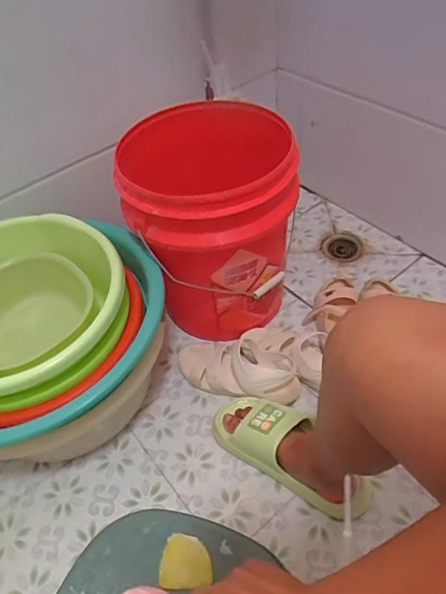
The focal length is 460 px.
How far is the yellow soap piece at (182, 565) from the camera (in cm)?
43.3
